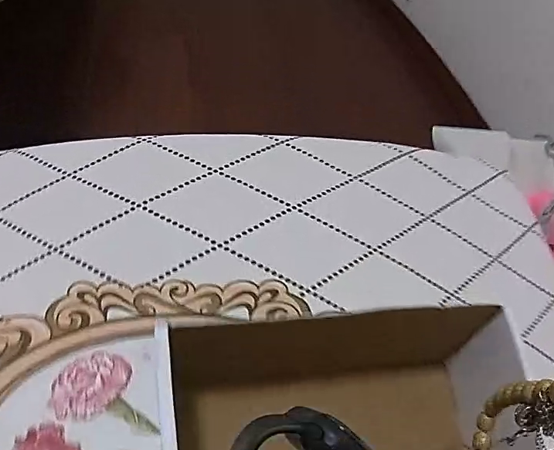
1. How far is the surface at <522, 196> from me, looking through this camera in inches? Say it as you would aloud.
Sixteen inches.
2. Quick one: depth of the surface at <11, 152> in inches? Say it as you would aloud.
Thirteen inches.
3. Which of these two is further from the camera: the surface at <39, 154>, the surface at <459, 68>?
The surface at <459, 68>.
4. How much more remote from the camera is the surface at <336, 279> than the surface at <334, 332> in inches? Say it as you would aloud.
Three inches.
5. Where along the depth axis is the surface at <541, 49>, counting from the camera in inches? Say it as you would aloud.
Thirty-five inches.
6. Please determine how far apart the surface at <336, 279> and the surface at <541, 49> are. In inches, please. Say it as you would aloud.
Thirty-seven inches.
